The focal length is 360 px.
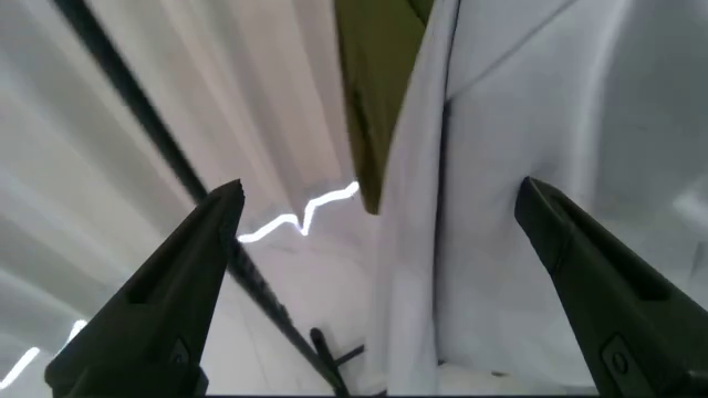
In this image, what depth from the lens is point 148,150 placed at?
1.077 meters

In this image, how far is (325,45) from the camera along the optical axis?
108.1cm

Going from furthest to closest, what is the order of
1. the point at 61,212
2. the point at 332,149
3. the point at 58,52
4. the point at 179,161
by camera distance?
the point at 332,149, the point at 61,212, the point at 58,52, the point at 179,161

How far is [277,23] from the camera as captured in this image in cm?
99.5

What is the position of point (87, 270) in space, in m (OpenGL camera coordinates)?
(-0.925, -0.247, -1.240)

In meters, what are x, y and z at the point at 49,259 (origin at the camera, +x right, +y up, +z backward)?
(-0.970, -0.190, -1.133)

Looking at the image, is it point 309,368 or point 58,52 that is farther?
point 309,368

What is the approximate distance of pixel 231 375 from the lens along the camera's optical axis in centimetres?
112.8

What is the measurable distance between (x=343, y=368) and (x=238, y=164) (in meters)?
0.747

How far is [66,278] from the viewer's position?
1.192 meters

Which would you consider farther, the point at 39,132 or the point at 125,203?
the point at 125,203

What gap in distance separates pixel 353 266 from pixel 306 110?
1.901 feet

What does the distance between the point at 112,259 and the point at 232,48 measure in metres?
0.847

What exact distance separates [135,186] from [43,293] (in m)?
0.485

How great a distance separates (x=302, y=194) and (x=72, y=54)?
0.812 metres

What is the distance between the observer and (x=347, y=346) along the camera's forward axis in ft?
3.701

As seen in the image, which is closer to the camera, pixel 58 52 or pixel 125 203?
pixel 58 52

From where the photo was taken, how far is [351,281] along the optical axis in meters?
1.280

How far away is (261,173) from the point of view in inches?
50.40

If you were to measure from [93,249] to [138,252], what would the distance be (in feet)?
0.439

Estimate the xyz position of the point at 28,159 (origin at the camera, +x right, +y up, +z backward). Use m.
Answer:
(-0.837, 0.103, -0.914)

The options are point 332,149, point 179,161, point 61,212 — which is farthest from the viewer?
point 332,149

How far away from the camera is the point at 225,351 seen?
118.2cm
